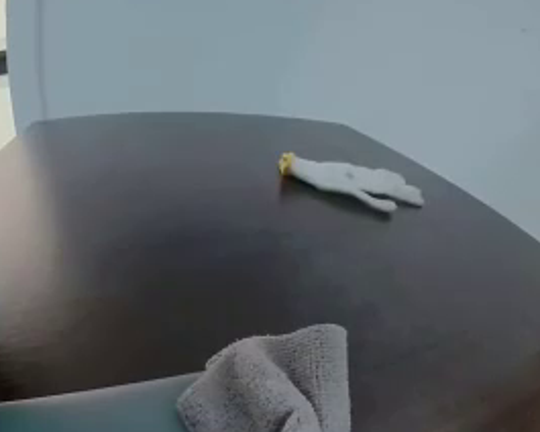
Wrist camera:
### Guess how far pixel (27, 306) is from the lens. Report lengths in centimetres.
17.5 centimetres

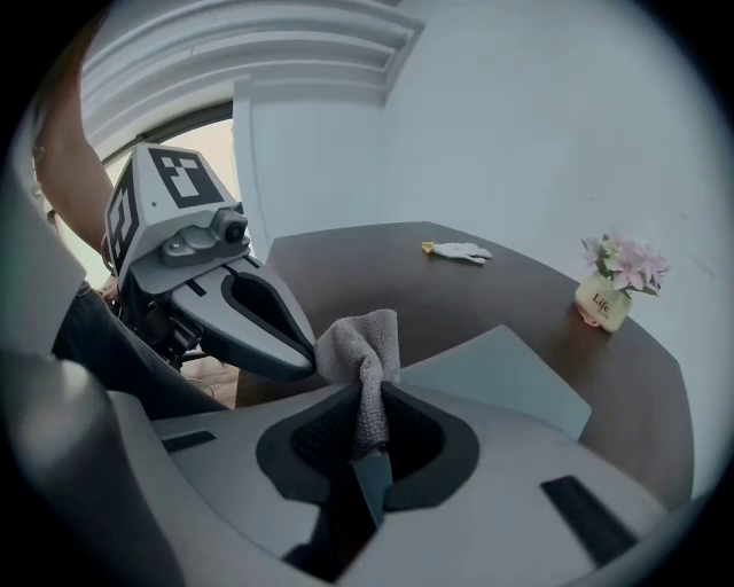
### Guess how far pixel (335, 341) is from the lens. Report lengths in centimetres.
13.1 centimetres

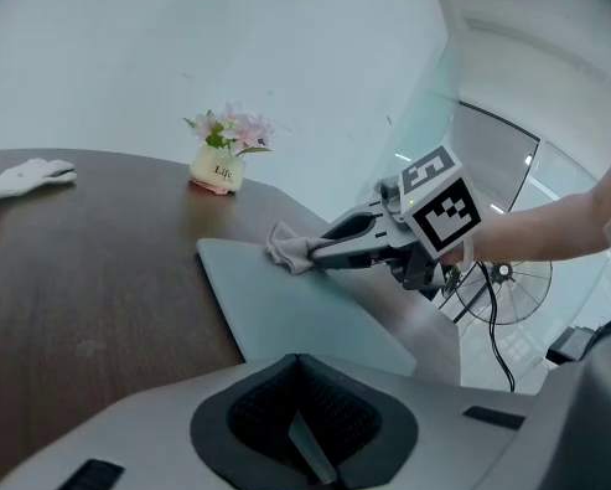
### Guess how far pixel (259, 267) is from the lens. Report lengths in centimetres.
20.0 centimetres

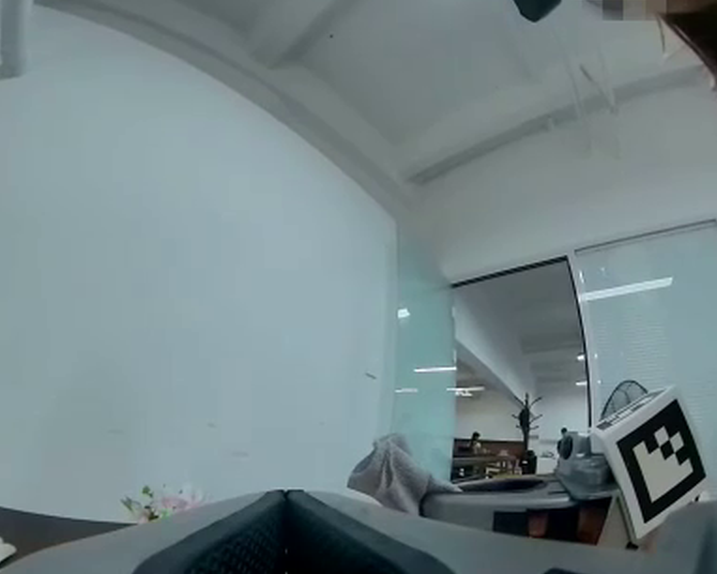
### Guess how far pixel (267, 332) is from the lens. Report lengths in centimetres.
99.9 centimetres

